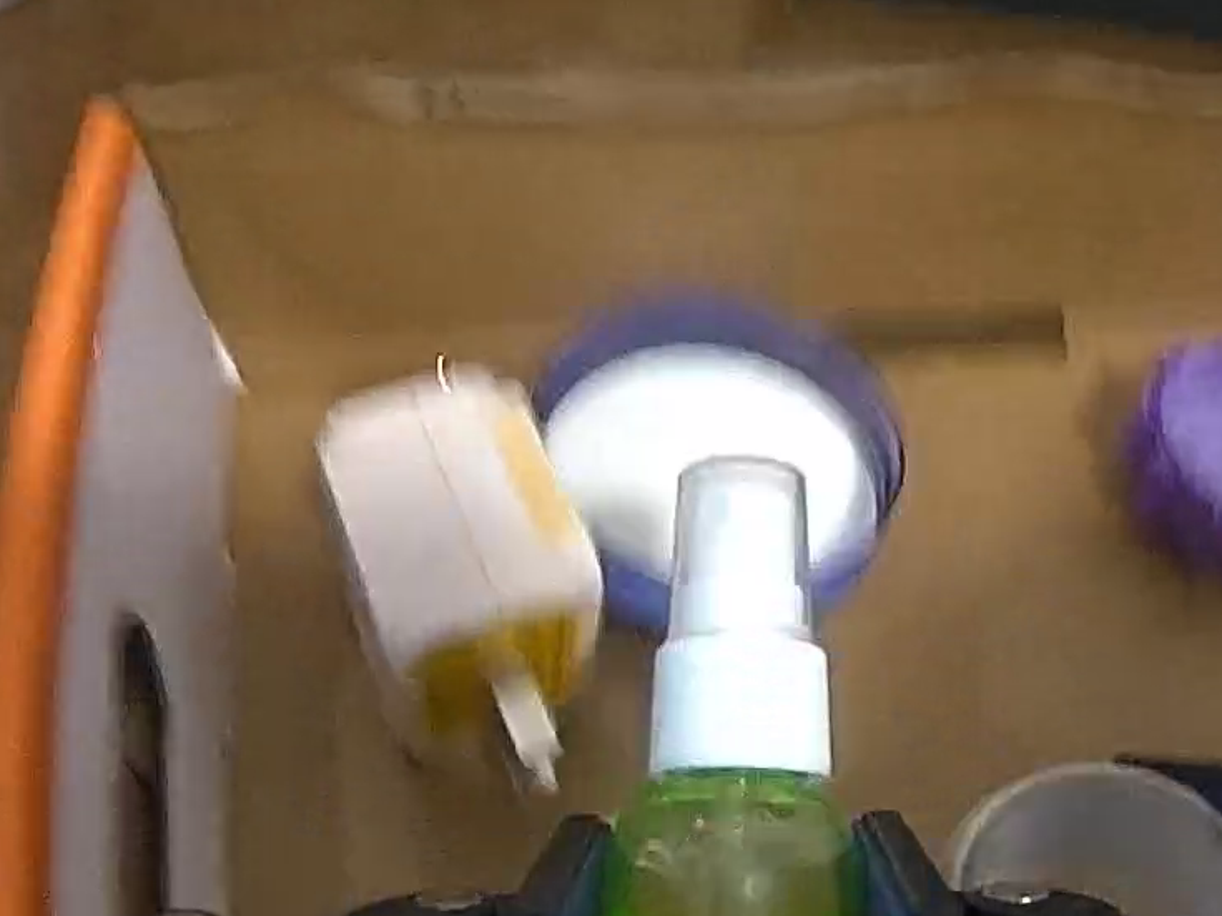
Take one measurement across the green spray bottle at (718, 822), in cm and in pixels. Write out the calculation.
Real size: about 2.6 cm
Edges: (618, 820), (846, 825)
Size in the image = sqrt((846 - 618)^2 + (825 - 820)^2) = 228 px
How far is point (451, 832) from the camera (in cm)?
18.9
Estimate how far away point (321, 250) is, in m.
0.213
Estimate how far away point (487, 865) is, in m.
0.186
